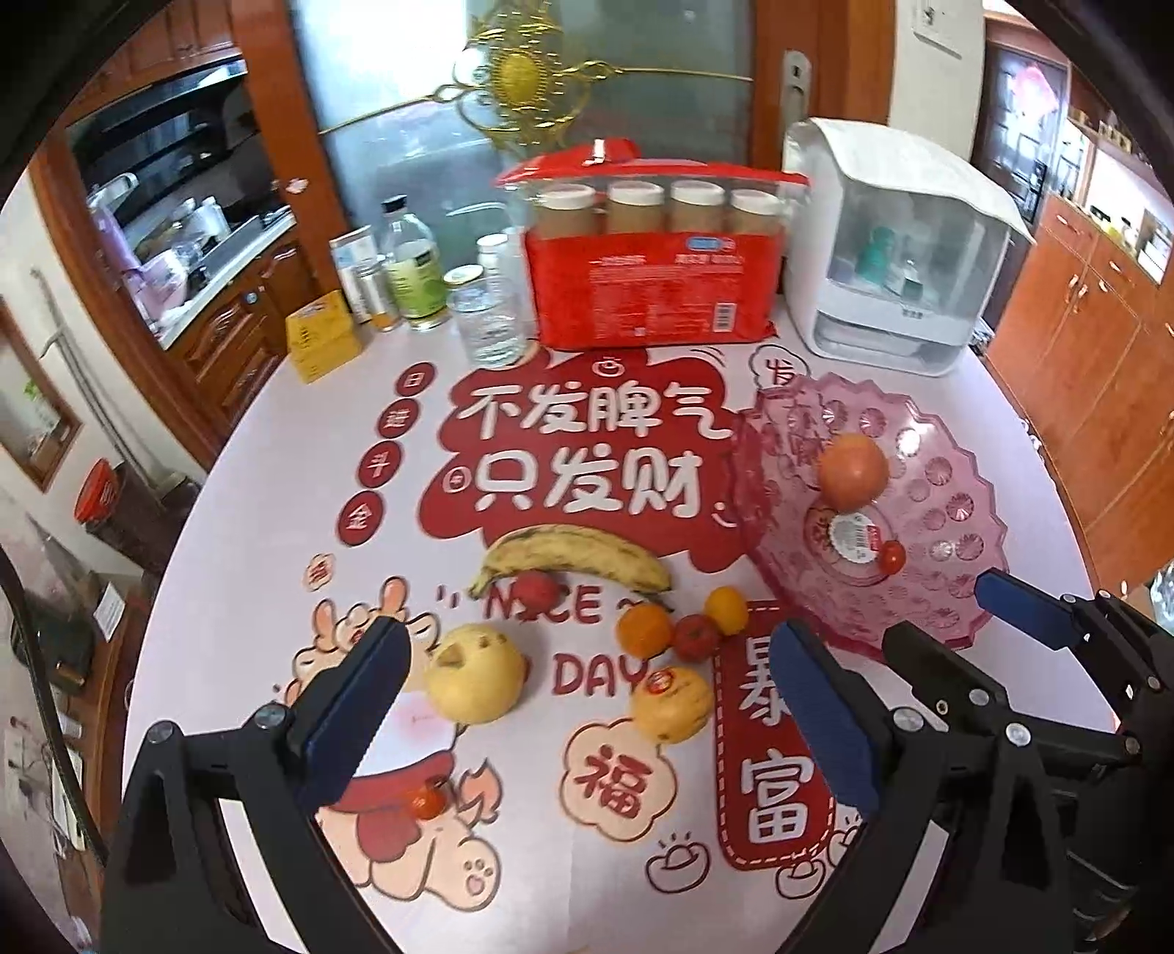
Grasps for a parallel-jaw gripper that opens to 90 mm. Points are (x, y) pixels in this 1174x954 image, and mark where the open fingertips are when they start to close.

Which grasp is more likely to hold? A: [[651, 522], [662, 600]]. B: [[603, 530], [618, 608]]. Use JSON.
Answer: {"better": "B", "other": "off_balance"}

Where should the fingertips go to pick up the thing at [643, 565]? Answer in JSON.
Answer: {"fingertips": [[558, 520], [576, 602]]}

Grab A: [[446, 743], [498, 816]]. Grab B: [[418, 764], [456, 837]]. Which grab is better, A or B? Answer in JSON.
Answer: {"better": "B", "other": "misses"}

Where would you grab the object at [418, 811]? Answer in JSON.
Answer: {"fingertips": [[426, 773], [440, 831]]}

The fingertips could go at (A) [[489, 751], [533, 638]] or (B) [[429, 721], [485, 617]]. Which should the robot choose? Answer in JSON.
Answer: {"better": "B", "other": "slips"}

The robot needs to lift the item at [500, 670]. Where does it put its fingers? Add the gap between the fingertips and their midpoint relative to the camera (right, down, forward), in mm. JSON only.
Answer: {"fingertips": [[442, 729], [514, 628]], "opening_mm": 90, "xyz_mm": [-73, 126, 289]}

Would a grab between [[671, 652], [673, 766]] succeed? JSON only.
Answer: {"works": true}

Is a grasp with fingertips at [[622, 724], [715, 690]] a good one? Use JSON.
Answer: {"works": false, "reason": "blocked"}

